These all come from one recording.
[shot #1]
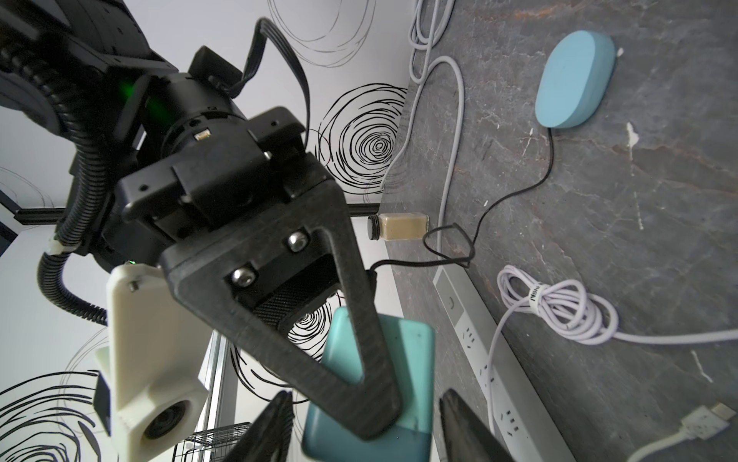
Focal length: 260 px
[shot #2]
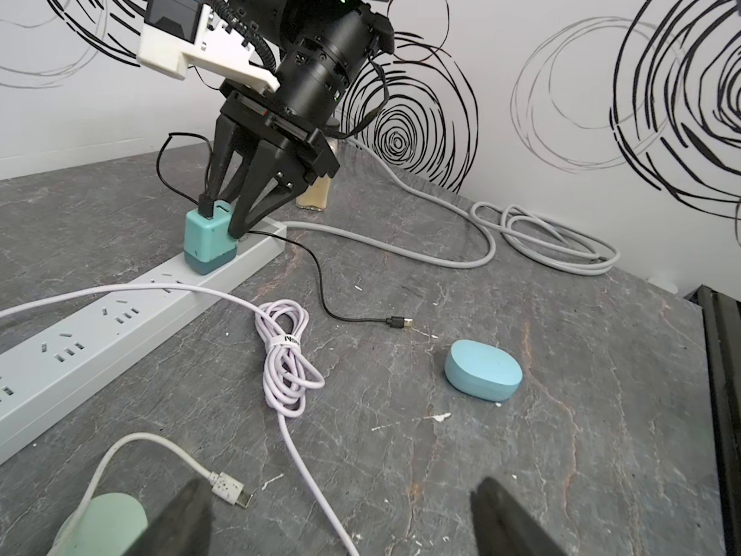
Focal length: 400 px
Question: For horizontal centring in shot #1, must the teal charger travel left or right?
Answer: left

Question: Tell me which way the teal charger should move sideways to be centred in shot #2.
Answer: right

